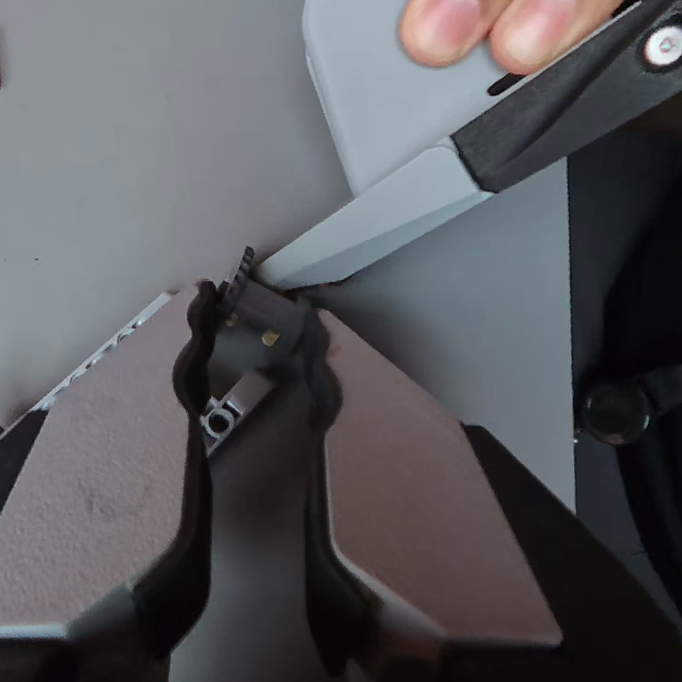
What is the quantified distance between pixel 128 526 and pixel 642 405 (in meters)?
0.227

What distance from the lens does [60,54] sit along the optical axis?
178mm

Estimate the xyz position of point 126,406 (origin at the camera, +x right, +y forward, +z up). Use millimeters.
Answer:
(-36, 92, -11)

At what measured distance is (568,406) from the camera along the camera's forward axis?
18.1 cm

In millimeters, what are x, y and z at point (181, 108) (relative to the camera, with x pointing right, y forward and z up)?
(-52, 183, 74)

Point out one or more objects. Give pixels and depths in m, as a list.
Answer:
- grey beam (230, 408): 0.149 m

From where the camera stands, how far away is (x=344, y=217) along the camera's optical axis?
13.6 cm

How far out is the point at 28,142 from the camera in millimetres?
166

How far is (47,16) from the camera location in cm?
18.1

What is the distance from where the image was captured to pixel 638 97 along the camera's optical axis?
0.112 meters

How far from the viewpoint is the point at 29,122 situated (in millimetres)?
168

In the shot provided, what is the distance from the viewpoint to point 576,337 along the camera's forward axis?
319 mm
